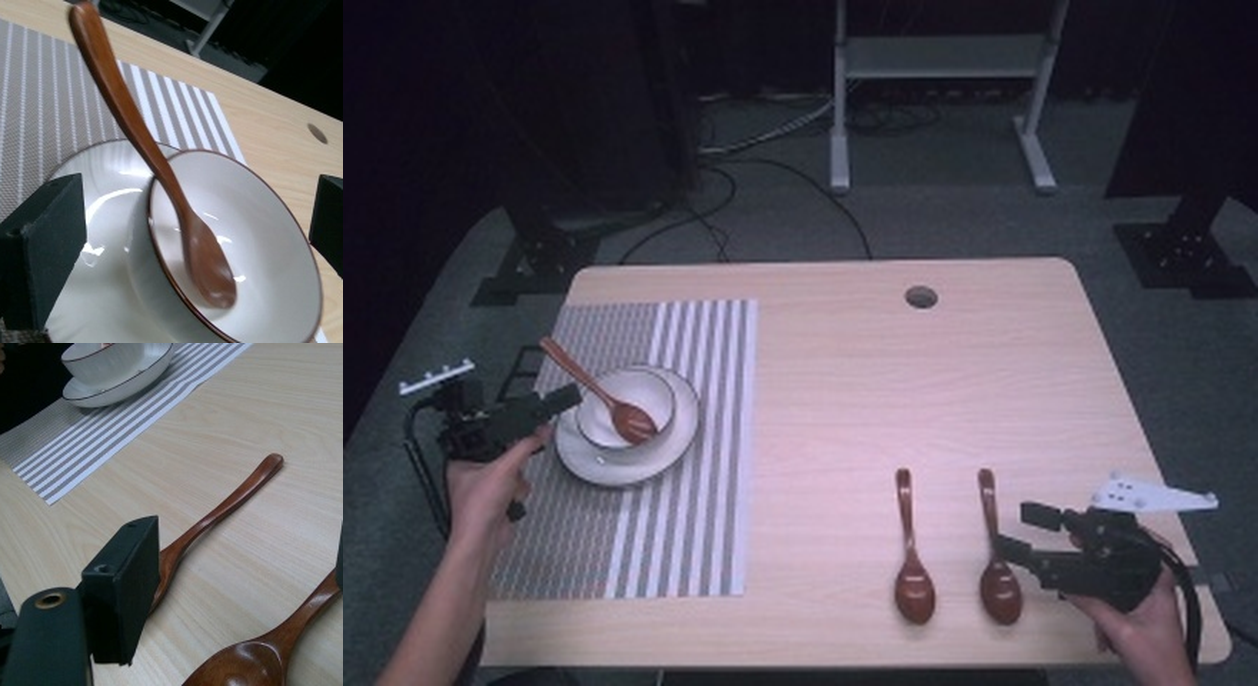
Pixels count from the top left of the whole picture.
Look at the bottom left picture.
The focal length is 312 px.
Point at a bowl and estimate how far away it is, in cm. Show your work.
Location: (112, 360)
Endpoints: (65, 365), (136, 365)
Apparent size = 136 − 65 = 71 px
Physical size ≈ 9.2 cm
Depth = focal length × physical size / apparent size = 312 × 9.2 / 71 = 40.4 cm
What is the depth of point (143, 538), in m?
0.089
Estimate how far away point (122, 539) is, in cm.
8.7
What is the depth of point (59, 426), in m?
0.470
